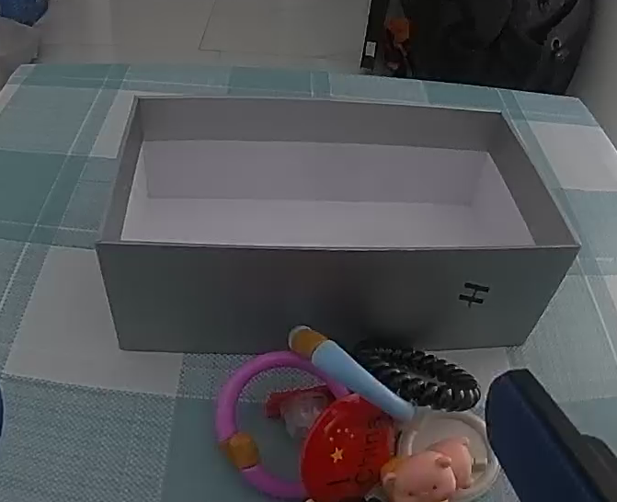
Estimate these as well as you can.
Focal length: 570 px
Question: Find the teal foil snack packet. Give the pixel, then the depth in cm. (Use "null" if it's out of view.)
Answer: null

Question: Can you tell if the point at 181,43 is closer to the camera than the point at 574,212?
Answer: no

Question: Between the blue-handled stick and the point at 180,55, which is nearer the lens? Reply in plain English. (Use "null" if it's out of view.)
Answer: The blue-handled stick is in front.

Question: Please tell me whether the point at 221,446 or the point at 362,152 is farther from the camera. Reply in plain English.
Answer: It's the point at 362,152.

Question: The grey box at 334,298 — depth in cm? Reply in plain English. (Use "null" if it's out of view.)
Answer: I'd estimate 20.4 cm.

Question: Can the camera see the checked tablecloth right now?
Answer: yes

